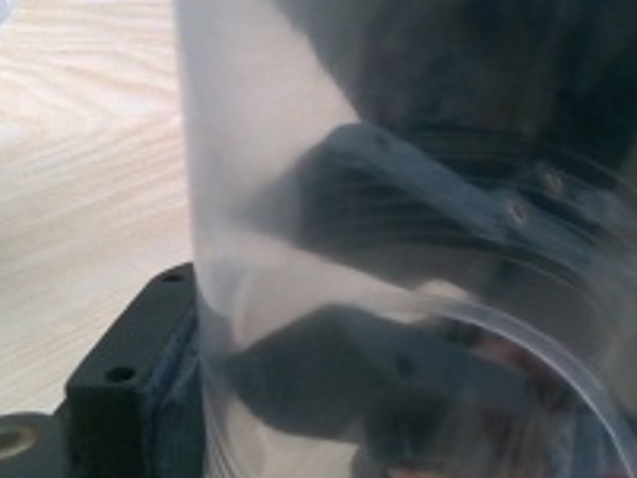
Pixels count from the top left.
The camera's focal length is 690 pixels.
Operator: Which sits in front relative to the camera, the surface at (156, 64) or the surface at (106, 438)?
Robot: surface at (106, 438)
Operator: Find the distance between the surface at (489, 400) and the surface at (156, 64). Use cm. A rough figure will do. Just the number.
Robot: 31
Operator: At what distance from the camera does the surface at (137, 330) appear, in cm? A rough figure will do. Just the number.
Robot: 8
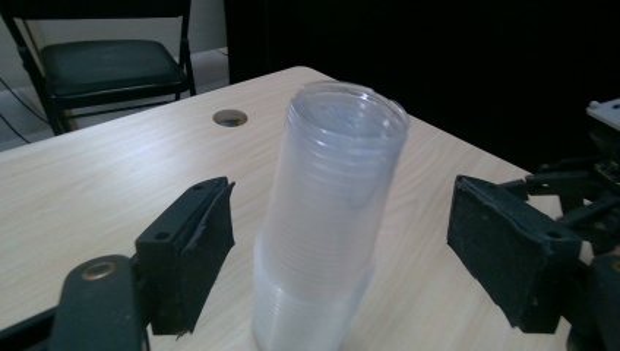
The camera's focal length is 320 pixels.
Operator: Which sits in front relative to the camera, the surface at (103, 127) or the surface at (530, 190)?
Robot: surface at (530, 190)
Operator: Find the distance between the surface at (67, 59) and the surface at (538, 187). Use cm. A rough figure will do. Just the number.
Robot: 129
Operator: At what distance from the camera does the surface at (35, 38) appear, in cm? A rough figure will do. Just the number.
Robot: 114
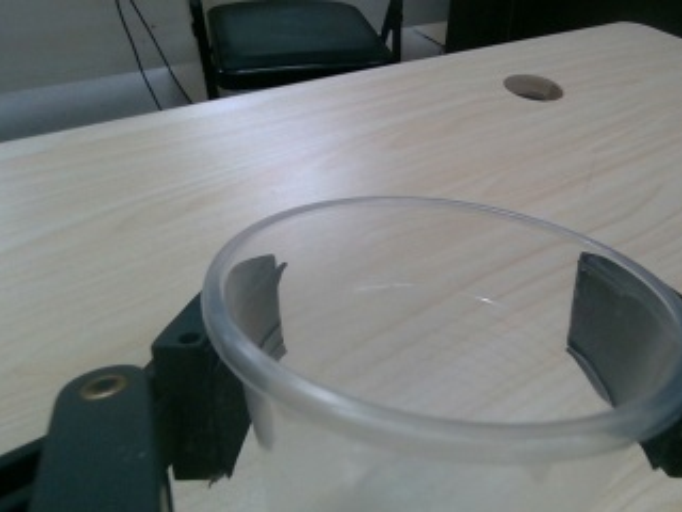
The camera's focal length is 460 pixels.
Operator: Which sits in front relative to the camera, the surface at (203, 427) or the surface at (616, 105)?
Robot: surface at (203, 427)
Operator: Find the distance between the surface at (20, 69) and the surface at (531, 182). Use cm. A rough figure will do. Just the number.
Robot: 139
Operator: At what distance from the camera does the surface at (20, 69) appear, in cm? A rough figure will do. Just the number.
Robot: 123
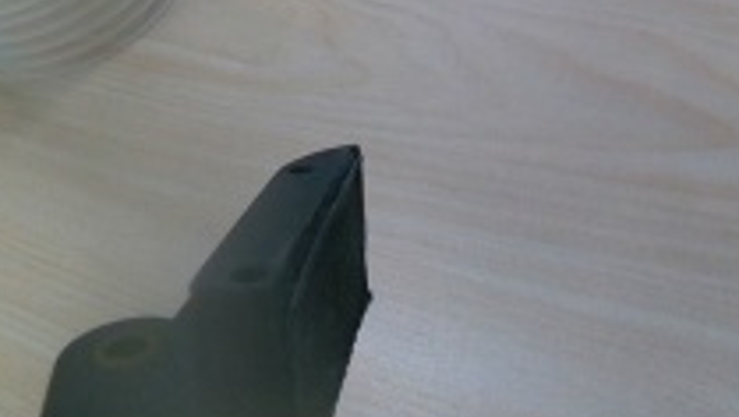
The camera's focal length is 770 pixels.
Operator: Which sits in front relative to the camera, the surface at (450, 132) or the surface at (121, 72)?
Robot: surface at (450, 132)
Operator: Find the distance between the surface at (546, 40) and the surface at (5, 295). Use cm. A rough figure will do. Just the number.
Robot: 15
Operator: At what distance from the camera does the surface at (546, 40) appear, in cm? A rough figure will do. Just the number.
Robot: 19
